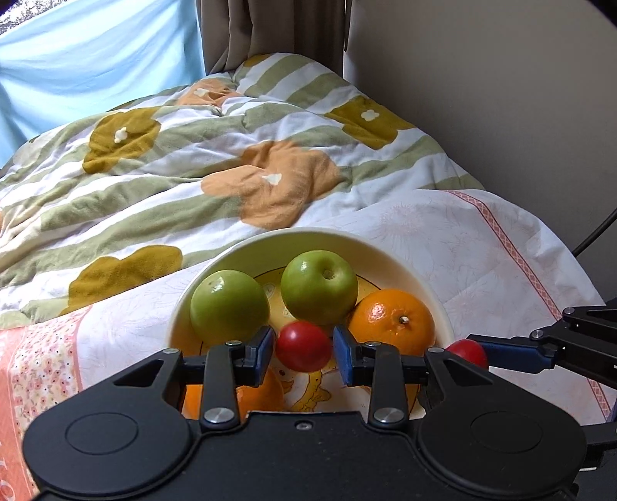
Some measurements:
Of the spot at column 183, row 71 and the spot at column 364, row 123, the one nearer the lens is the spot at column 364, row 123.
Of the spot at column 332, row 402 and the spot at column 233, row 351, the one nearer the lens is the spot at column 233, row 351.
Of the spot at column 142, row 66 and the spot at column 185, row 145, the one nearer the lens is the spot at column 185, row 145.
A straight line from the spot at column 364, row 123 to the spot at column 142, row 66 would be one hundred centimetres long.
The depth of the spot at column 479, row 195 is thirty-two centimetres.
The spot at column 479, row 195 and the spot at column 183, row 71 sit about one hundred twenty-eight centimetres from each other.
